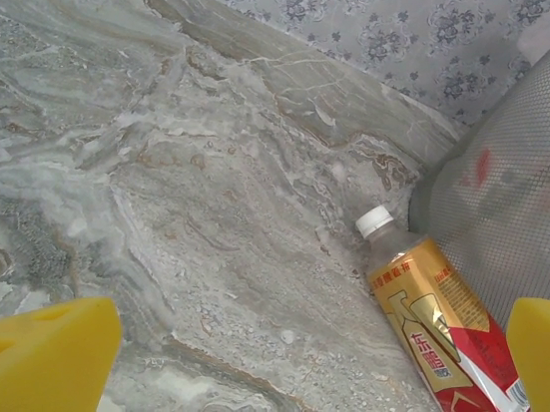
Query: With respect to the gripper, is the white cap located on the left or on the right?
Result: right
Query: how far away is the white cap from the camera in this shot
Result: roughly 0.335 metres
